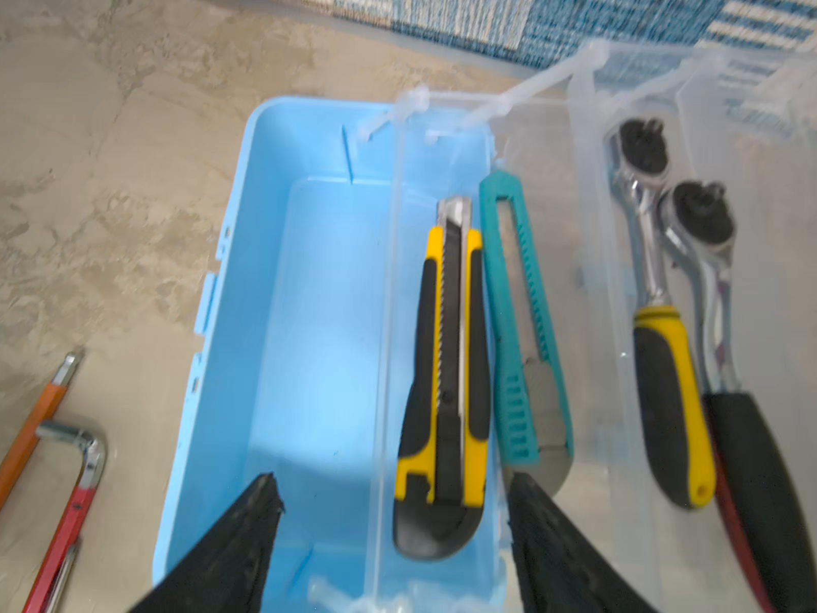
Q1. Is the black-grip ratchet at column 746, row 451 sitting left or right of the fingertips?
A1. Right.

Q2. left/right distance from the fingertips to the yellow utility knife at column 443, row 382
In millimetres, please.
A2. Right 25 millimetres.

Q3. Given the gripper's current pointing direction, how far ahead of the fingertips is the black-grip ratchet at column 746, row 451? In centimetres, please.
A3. 2.1 centimetres.

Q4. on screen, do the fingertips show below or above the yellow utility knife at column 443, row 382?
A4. Below.

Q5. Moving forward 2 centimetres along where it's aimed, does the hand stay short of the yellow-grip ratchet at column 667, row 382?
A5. Yes.

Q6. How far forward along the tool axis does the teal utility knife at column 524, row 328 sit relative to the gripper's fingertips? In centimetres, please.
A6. 8.4 centimetres.

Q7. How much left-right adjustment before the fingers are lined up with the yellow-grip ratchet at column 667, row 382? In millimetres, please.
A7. Right 100 millimetres.

